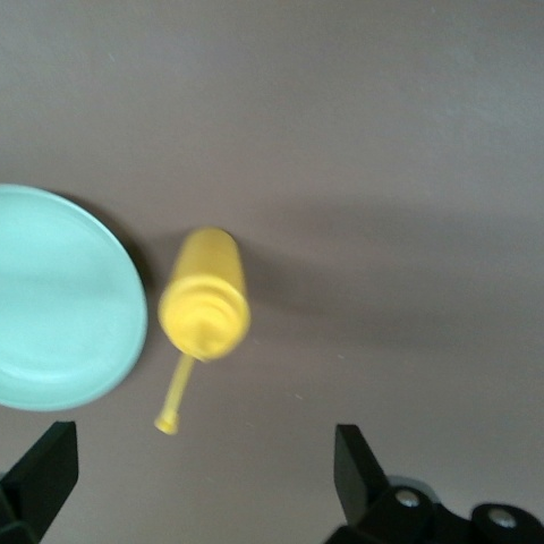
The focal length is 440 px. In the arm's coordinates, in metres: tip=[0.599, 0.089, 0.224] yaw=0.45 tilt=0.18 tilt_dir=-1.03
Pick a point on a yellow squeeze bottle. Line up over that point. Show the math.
Yellow squeeze bottle: pixel (203, 306)
Where the gripper would land: (215, 343)
Gap right in the picture ≈ -0.006 m
Gap up in the picture ≈ 0.022 m
Picture right, in the arm's axes = (cos(yaw), sin(yaw)) = (cos(0.45), sin(0.45)) = (0.900, 0.435)
Picture up, in the arm's axes = (-sin(yaw), cos(yaw)) = (-0.435, 0.900)
Move = gap right × picture right + gap up × picture up = -0.006 × (0.900, 0.435) + 0.022 × (-0.435, 0.900) = (-0.015, 0.017) m
Goal = tip + move = (0.599, 0.089) + (-0.015, 0.017) = (0.584, 0.106) m
Distance to move = √((-0.015)² + 0.017²) = 0.023 m
Lined up before the move (within 0.02 m)? 0.023 ≥ 0.02, so no
